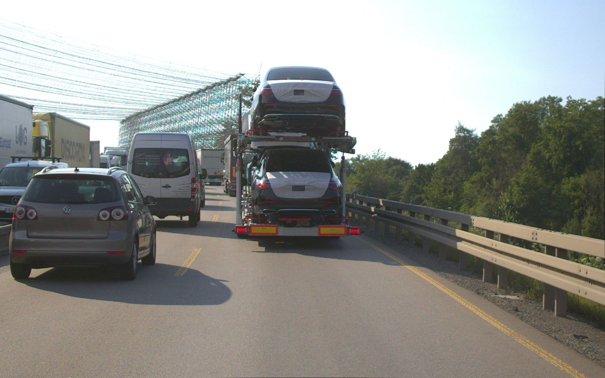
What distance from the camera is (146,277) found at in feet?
51.3

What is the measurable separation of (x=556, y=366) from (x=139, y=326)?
4.18 meters

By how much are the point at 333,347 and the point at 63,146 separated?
3898cm

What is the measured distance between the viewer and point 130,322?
1109 centimetres

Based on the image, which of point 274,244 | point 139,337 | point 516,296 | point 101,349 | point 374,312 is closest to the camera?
point 101,349

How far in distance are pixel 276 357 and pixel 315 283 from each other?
6.13 meters

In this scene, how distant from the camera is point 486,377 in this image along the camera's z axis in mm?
8353

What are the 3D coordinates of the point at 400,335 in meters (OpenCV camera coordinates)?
(0.97, 1.45, 10.47)

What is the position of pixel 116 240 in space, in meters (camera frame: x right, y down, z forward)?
(-2.46, 0.74, 14.45)

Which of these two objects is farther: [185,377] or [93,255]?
[93,255]

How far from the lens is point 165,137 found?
96.3ft

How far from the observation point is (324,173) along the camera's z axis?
21413mm

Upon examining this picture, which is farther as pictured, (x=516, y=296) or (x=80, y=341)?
(x=516, y=296)

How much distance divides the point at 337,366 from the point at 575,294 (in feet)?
14.8

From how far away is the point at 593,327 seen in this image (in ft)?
38.1

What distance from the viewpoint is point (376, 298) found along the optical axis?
529 inches

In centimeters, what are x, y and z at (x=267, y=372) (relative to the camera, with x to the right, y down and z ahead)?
(-26, 143, 834)

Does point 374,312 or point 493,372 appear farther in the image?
point 374,312

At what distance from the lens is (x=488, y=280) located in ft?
53.6

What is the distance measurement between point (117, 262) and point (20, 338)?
15.6 ft

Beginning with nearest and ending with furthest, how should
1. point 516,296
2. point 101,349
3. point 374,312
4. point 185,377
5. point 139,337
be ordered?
point 185,377 → point 101,349 → point 139,337 → point 374,312 → point 516,296

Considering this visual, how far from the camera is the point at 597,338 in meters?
10.6

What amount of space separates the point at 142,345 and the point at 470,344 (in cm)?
296
